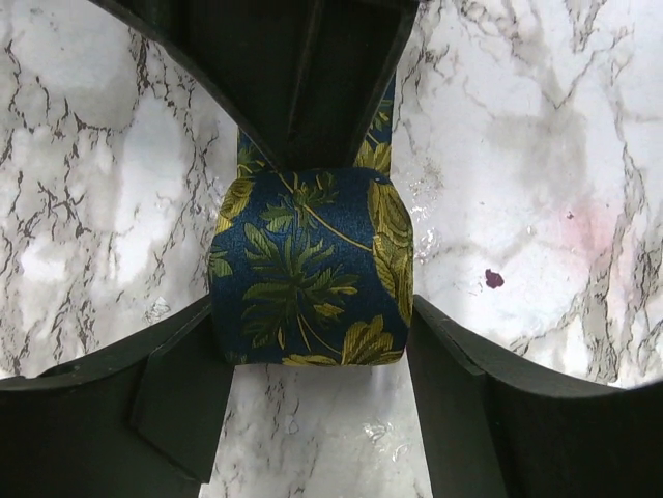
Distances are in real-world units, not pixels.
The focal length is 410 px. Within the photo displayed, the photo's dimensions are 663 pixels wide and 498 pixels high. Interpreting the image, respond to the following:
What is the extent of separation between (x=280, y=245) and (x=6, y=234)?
117 mm

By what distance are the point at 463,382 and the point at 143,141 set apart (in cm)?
14.9

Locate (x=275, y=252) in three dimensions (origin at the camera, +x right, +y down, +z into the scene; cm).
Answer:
(-1.6, 0.0, 10.9)

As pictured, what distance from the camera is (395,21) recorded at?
0.096 meters

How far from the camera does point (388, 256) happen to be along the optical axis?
0.109 meters

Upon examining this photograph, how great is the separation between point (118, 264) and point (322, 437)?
10.6 cm

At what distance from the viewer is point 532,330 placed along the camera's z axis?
0.181 m

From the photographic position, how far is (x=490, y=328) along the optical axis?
0.584 feet

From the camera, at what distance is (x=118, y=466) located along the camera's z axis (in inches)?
2.92

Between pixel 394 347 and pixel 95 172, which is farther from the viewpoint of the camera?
pixel 95 172

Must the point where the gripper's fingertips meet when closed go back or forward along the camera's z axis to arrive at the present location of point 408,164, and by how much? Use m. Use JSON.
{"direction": "forward", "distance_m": 0.029}

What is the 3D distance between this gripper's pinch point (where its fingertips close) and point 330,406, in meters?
0.046

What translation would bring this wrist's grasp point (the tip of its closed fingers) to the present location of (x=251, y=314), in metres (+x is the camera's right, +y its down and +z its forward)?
(-0.016, -0.002, -0.039)

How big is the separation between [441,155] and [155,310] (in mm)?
137

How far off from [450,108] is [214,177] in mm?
109

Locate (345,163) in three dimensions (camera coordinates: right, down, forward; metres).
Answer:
(0.004, -0.029, 0.128)

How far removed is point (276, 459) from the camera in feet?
0.524

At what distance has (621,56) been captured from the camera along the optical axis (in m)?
0.201

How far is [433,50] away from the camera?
185 mm

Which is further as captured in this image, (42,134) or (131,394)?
(42,134)

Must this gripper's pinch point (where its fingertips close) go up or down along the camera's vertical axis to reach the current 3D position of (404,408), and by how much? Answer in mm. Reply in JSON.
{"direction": "down", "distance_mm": 46}

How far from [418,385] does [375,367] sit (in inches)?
1.83

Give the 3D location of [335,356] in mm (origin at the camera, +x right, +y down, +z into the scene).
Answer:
(0, 29, 114)

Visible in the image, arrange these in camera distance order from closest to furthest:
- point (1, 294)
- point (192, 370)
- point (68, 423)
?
point (68, 423) → point (192, 370) → point (1, 294)

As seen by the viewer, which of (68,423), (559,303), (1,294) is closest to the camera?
(68,423)

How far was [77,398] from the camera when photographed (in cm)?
6.1

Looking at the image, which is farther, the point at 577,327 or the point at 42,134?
the point at 577,327
